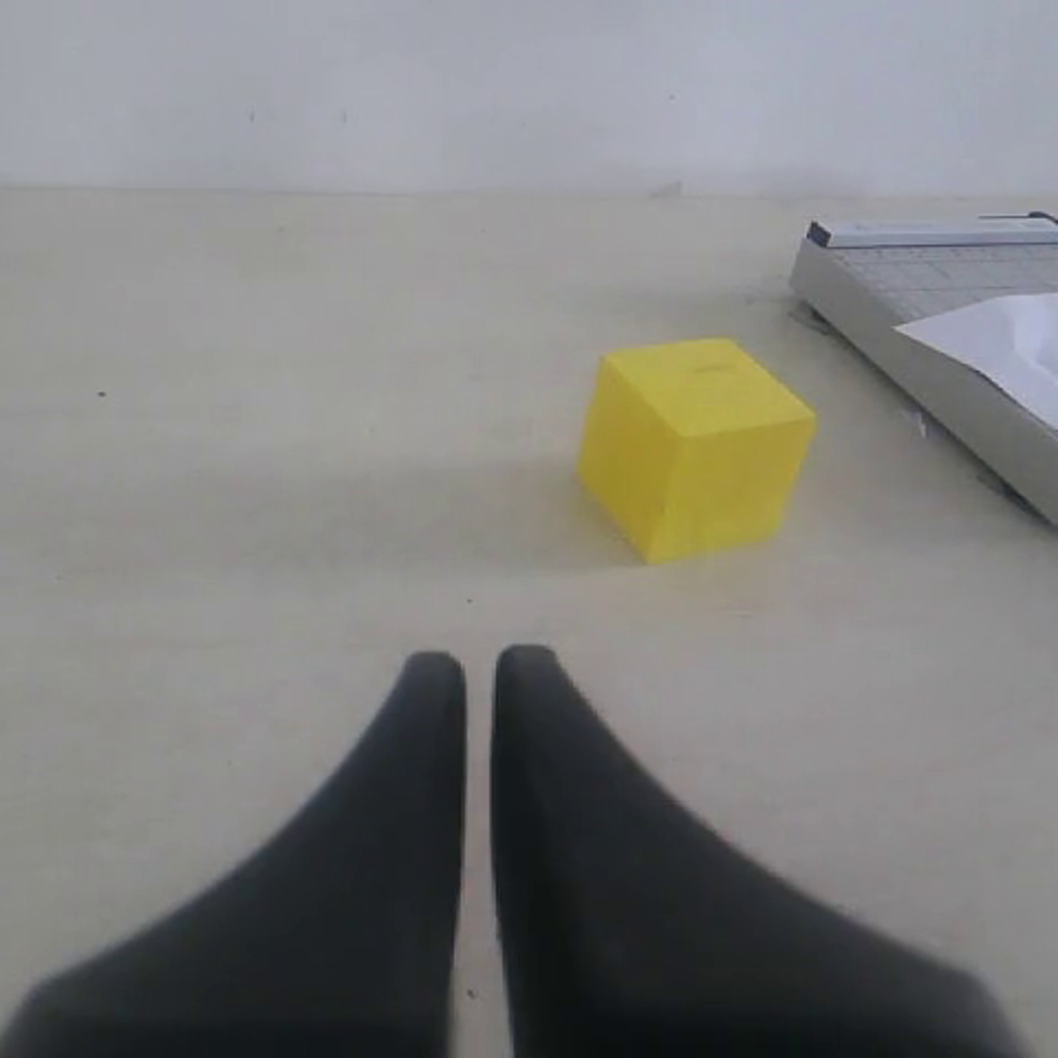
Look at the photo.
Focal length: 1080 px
- Before I do anything, I need to know how wide the cube is. In centimetres, please.
- 9.1 centimeters
- Need depth of the cube from the camera. In centimetres, please.
- 37.4 centimeters
